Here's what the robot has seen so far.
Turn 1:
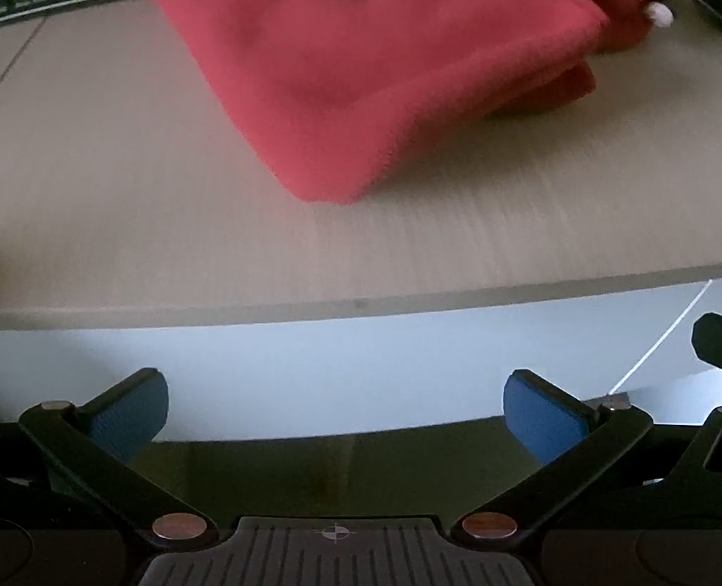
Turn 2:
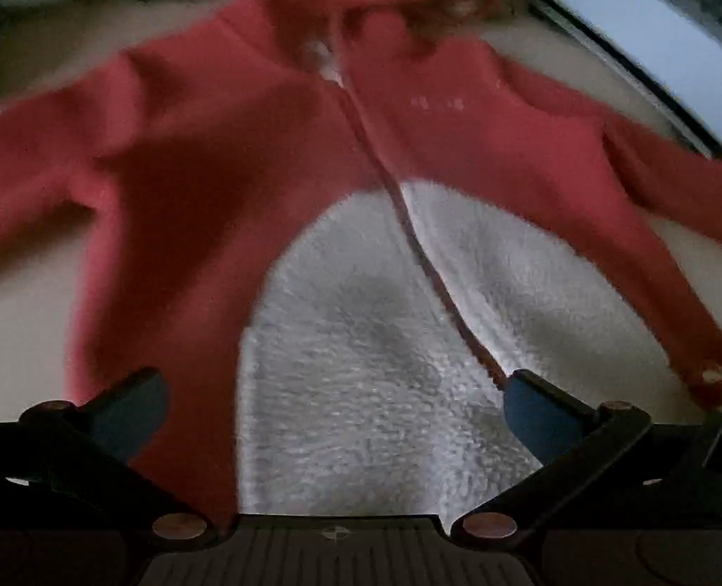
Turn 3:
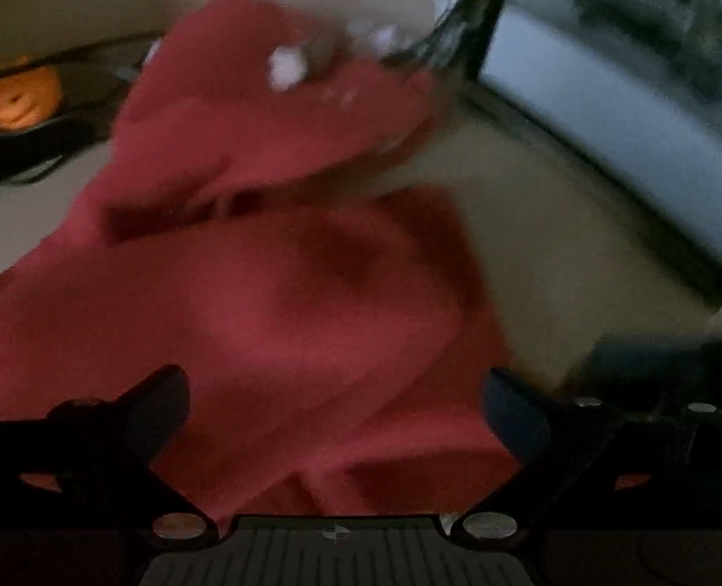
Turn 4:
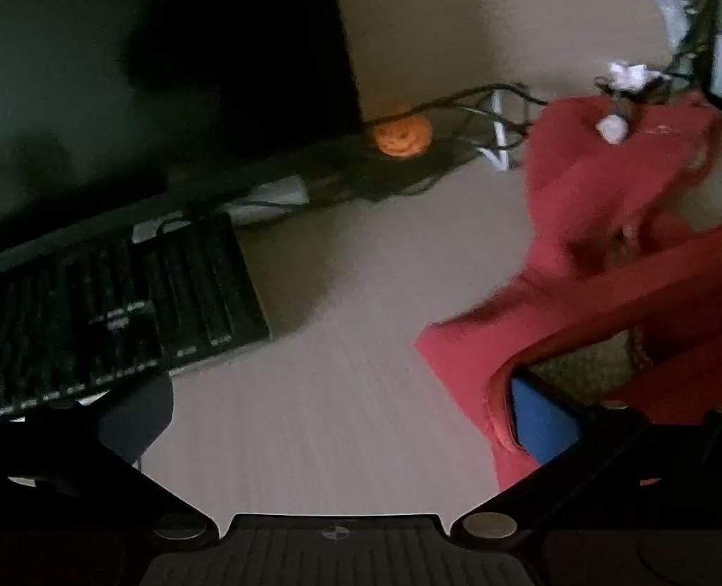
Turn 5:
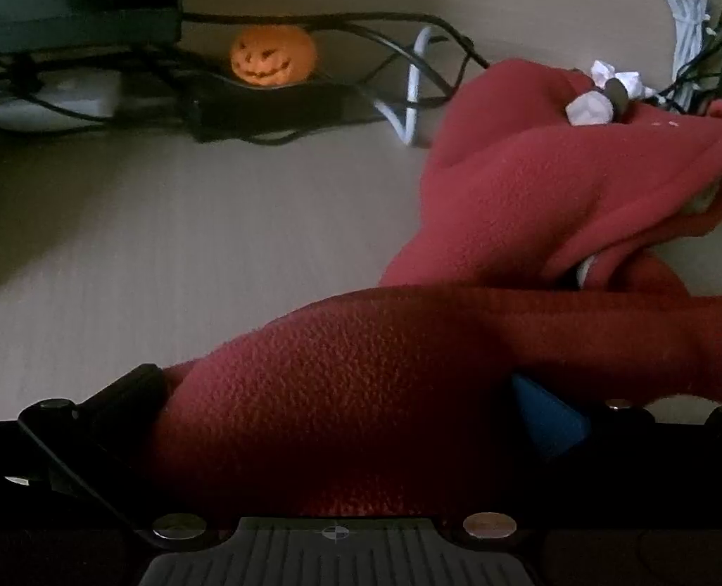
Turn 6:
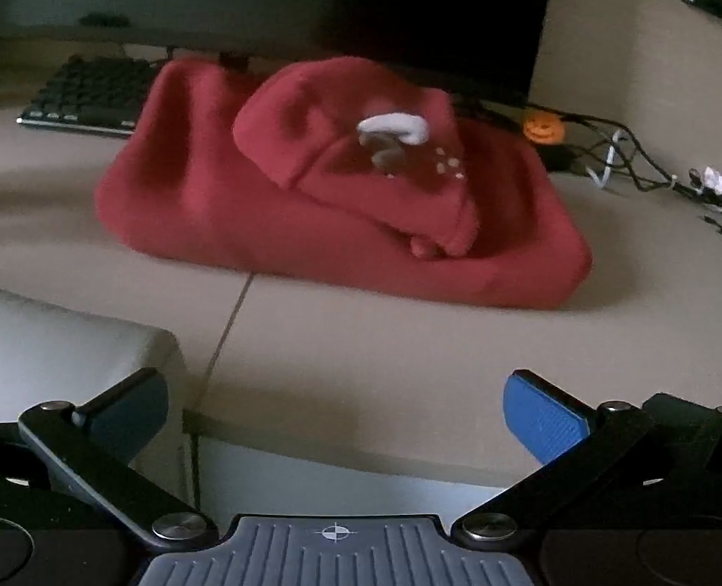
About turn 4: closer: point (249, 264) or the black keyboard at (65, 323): the black keyboard at (65, 323)
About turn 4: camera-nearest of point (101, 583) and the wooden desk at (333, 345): point (101, 583)
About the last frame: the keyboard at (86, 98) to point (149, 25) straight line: 0.12 metres
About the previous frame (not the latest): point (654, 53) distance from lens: 0.42 metres
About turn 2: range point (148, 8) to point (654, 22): 0.51 metres
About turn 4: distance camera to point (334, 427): 0.32 metres
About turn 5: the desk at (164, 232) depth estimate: 0.24 metres
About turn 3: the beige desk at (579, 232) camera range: 0.36 metres
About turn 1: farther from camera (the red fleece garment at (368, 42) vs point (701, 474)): the red fleece garment at (368, 42)
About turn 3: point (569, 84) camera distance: 0.40 metres
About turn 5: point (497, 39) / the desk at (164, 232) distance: 0.31 metres
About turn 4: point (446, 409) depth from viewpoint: 0.31 metres
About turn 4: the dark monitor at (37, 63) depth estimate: 0.31 metres
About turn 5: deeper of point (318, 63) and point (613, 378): point (318, 63)
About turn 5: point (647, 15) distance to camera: 0.39 metres
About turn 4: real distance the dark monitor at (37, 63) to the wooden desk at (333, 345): 0.31 metres
